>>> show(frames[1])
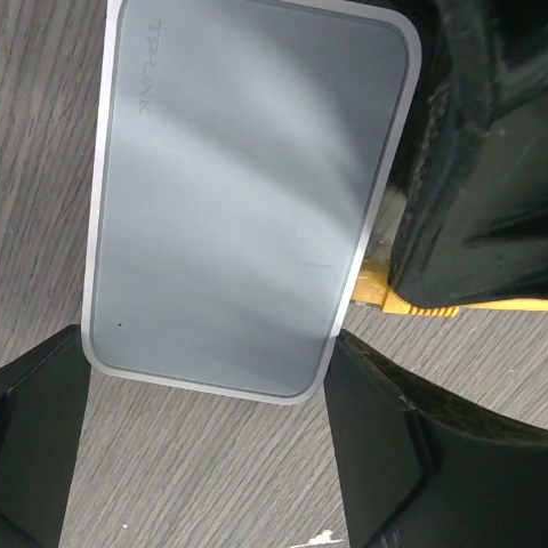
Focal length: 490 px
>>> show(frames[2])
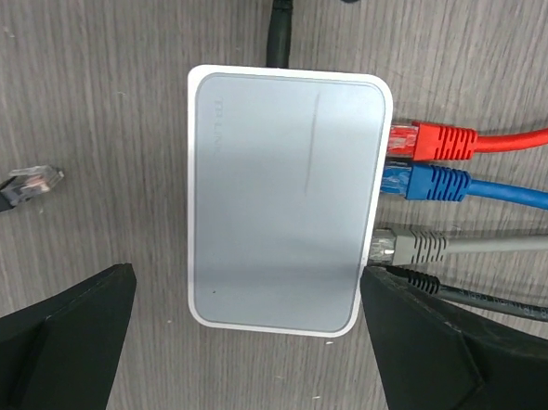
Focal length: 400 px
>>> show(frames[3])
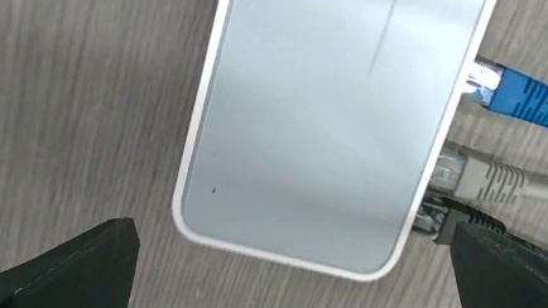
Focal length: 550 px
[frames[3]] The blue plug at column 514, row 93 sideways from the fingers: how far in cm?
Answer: Roughly 6 cm to the right.
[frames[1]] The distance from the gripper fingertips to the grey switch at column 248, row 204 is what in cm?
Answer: About 5 cm straight-line.
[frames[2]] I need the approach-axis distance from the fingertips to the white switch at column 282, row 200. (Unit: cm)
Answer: Close to 2 cm.
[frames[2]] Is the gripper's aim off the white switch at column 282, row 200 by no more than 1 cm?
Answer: no
